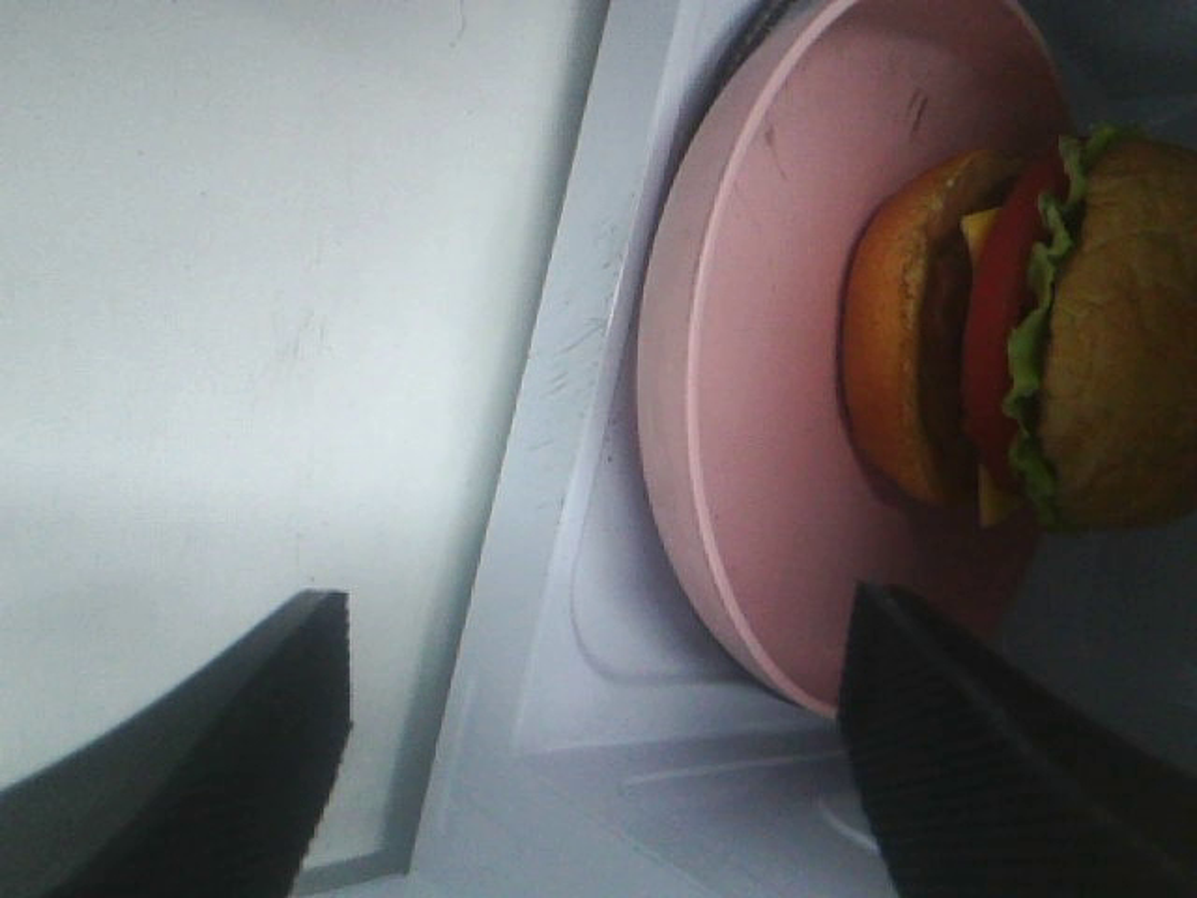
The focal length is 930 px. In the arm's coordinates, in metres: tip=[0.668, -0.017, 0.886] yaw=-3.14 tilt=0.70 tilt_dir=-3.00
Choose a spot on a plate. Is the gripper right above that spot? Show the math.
Plate: at (767, 373)
Spot straight below the gripper: (222, 428)
Offset right in the image ≈ 0.132 m
Offset up in the image ≈ 0.003 m
Image right, in the arm's axes = (cos(yaw), sin(yaw)) = (cos(-3.14), sin(-3.14)) = (-1.000, -0.002)
Image up, in the arm's axes = (-sin(yaw), cos(yaw)) = (0.002, -1.000)
Move = offset right * image right + offset up * image up = 0.132 * (-1.000, -0.002) + 0.003 * (0.002, -1.000) = (-0.132, -0.003) m
New position = tip + move = (0.668, -0.017) + (-0.132, -0.003) = (0.536, -0.020) m
Distance to move = sqrt((-0.132)^2 + (-0.003)^2) = 0.132 m
Lined up (within 0.02 m)? 0.132 >= 0.02, so no
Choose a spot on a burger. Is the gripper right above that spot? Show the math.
Burger: at (1048, 339)
Spot straight below the gripper: (222, 428)
Offset right in the image ≈ 0.157 m
Offset up in the image ≈ 0.020 m
Image right, in the arm's axes = (cos(yaw), sin(yaw)) = (cos(-3.14), sin(-3.14)) = (-1.000, -0.002)
Image up, in the arm's axes = (-sin(yaw), cos(yaw)) = (0.002, -1.000)
Move = offset right * image right + offset up * image up = 0.157 * (-1.000, -0.002) + 0.020 * (0.002, -1.000) = (-0.157, -0.020) m
New position = tip + move = (0.668, -0.017) + (-0.157, -0.020) = (0.511, -0.037) m
Distance to move = sqrt((-0.157)^2 + (-0.020)^2) = 0.158 m
Lined up (within 0.02 m)? 0.158 >= 0.02, so no
